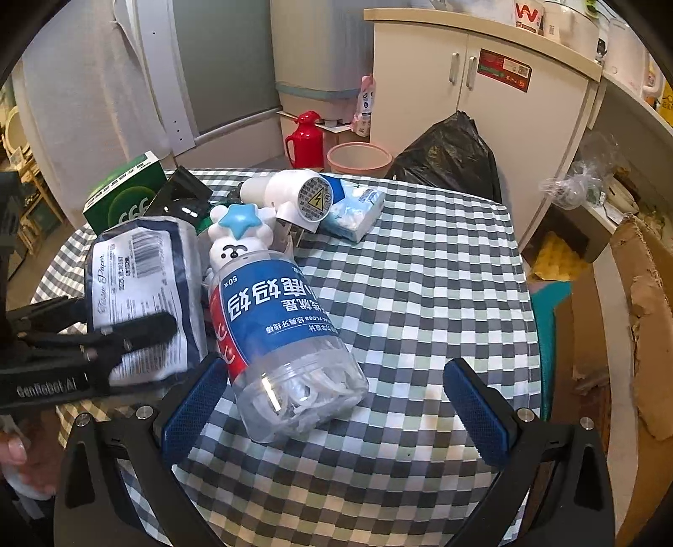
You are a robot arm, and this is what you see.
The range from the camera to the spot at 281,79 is 92.4cm.
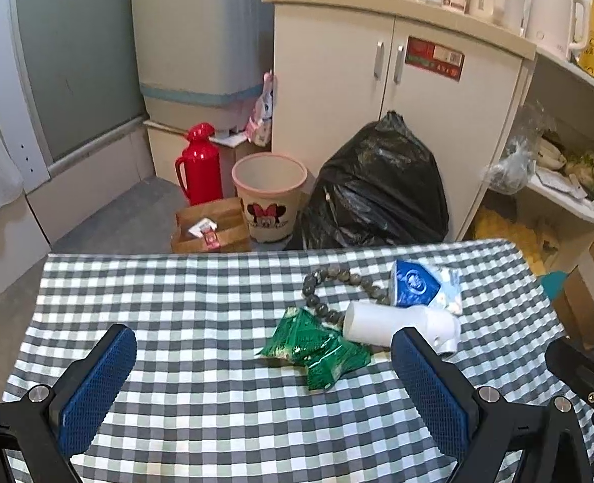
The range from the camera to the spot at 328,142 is 92.2cm.
